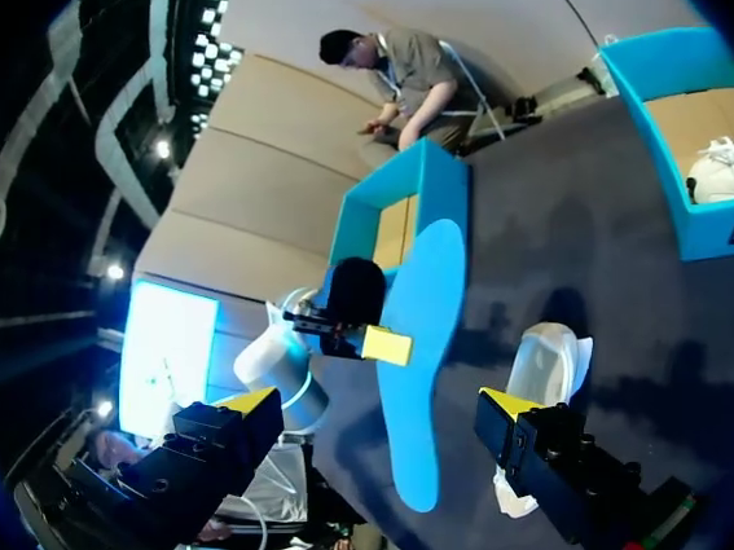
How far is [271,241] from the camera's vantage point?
225.3cm

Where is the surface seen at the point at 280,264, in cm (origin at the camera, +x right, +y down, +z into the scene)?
(-71.0, -9.1, 216.1)

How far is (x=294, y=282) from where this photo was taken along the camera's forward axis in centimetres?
212.8

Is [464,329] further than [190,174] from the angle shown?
No

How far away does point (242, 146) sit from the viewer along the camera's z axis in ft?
6.755

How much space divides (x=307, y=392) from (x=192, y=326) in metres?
1.536

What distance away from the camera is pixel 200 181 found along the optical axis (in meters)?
1.910

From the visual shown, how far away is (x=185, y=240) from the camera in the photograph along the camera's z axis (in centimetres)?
174.9

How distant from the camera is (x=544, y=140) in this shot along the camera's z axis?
408mm

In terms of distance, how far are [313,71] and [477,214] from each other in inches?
93.19

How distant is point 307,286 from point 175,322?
108.6 centimetres

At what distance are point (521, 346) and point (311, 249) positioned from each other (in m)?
2.261

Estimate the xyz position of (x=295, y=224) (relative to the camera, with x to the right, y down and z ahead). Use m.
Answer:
(-0.631, -0.451, 2.339)

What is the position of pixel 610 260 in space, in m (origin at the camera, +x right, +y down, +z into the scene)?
(0.344, -0.028, 0.273)

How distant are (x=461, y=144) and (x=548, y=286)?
1.049 meters

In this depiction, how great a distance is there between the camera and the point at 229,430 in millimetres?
68

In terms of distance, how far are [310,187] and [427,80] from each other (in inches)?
64.21

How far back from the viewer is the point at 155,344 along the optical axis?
52.25 inches

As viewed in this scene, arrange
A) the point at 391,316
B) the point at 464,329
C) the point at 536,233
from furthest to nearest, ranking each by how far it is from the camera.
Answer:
the point at 464,329, the point at 536,233, the point at 391,316

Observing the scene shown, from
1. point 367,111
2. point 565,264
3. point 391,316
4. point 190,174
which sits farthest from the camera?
point 367,111

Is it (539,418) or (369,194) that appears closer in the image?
(539,418)

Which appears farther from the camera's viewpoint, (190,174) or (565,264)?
(190,174)

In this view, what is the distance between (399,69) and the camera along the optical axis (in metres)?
0.981
